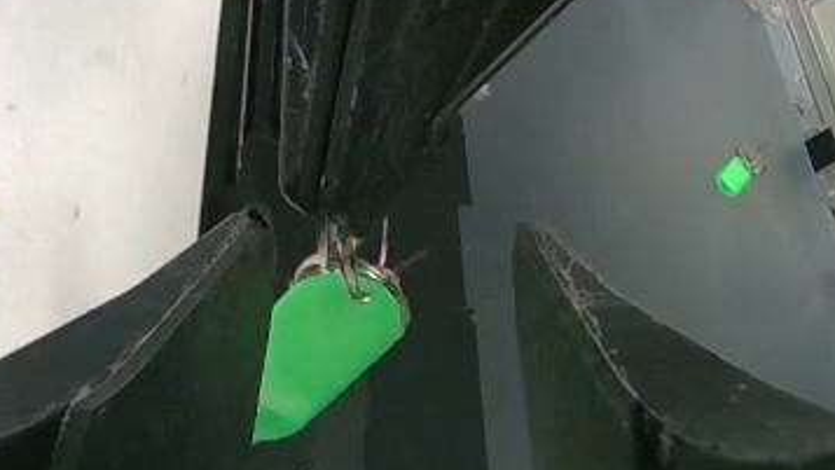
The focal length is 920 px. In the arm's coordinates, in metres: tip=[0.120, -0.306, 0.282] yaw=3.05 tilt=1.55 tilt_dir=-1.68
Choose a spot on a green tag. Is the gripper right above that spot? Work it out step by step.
Green tag: pixel (326, 335)
Going straight down, the gripper lands at: (365, 255)
Gap right in the image ≈ 0.001 m
Gap up in the image ≈ -0.008 m
Image right, in the arm's axes = (cos(yaw), sin(yaw)) = (cos(3.05), sin(3.05)) = (-0.996, 0.091)
Image up, in the arm's axes = (-sin(yaw), cos(yaw)) = (-0.091, -0.996)
Move = gap right × image right + gap up × image up = 0.001 × (-0.996, 0.091) + (-0.008) × (-0.091, -0.996) = (0.000, 0.008) m
Goal = tip + move = (0.120, -0.306) + (0.000, 0.008) = (0.120, -0.298) m
Length of the move = √(0.000² + 0.008²) = 0.008 m
Lined up (within 0.02 m)? 0.008 < 0.02, so yes
